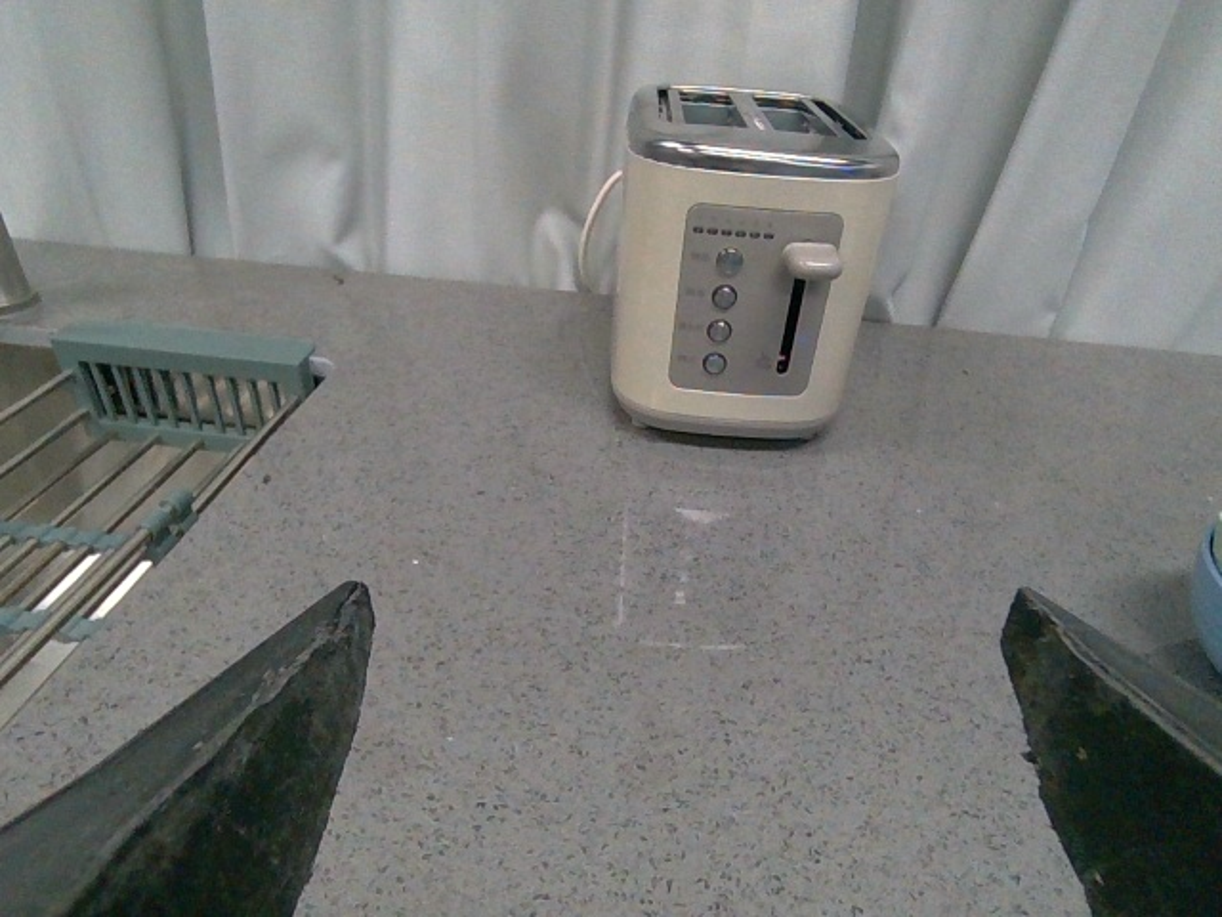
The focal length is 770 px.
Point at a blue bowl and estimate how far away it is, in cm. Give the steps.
Location: (1207, 581)
Edge pixels: (1206, 533), (1206, 654)
Apparent size = 654 - 533 = 121 px
True size ≈ 5.6 cm
Depth = focal length * true size / apparent size = 770 * 5.6 / 121 = 35.6 cm
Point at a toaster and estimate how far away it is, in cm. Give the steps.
Location: (757, 191)
Edge pixels: (619, 253), (872, 273)
Apparent size = sqrt((872 - 619)^2 + (273 - 253)^2) = 254 px
True size ≈ 14.4 cm
Depth = focal length * true size / apparent size = 770 * 14.4 / 254 = 43.7 cm
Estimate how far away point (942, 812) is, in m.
0.283
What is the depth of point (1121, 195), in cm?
61.3
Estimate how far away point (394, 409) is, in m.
0.519
